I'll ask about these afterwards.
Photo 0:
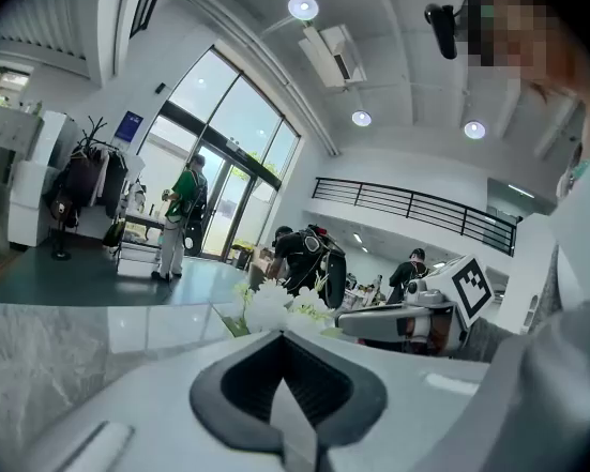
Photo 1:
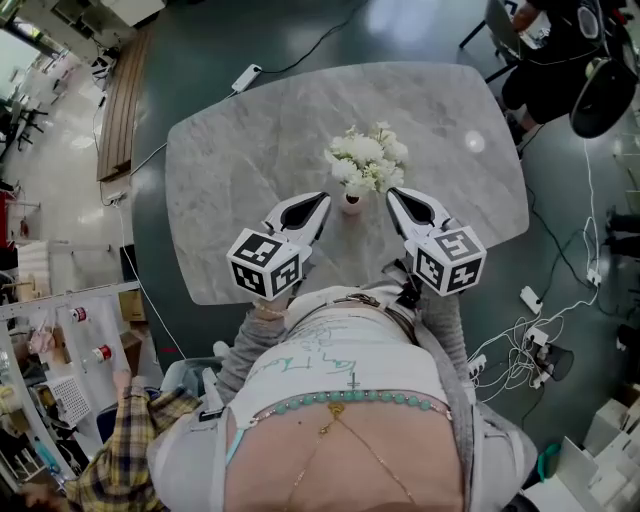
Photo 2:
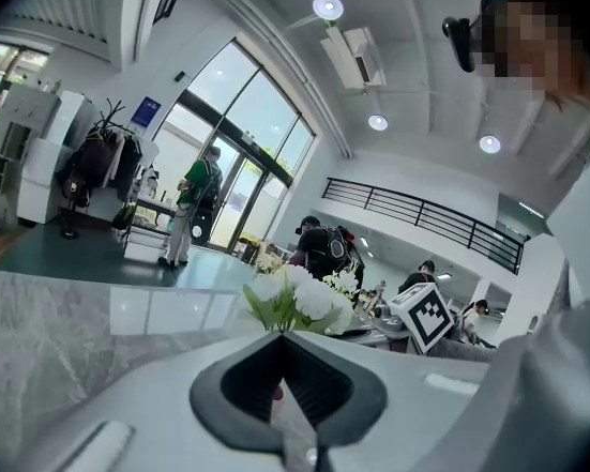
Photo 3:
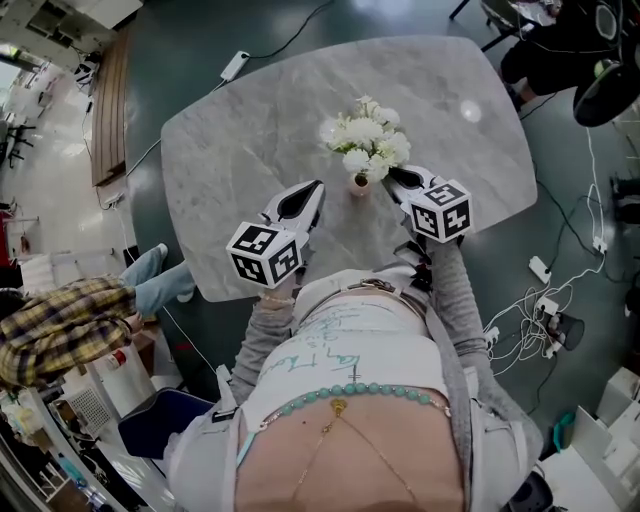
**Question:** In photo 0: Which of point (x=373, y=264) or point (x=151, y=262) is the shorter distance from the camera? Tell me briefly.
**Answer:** Point (x=151, y=262) is closer.

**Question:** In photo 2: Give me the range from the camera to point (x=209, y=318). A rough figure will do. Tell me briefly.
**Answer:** It's about 0.4 m away.

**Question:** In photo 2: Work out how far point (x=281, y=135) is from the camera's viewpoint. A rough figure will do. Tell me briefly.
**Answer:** Depth: 3.9 m.

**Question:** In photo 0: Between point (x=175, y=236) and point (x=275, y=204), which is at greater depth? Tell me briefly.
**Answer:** Probably point (x=275, y=204).

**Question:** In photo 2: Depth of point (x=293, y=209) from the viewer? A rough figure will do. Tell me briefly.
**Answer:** Its depth is about 4.7 m.

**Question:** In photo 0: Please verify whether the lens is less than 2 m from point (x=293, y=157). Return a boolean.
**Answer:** False

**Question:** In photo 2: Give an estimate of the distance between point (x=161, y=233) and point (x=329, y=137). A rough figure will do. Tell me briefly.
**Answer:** It comes to 5.3 m.

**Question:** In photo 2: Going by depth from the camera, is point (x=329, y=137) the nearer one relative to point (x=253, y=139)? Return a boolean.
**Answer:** False

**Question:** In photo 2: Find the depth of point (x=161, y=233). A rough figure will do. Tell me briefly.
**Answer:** Approximately 1.9 m.

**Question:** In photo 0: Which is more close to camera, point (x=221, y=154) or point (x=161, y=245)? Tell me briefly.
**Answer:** Point (x=161, y=245), I think.

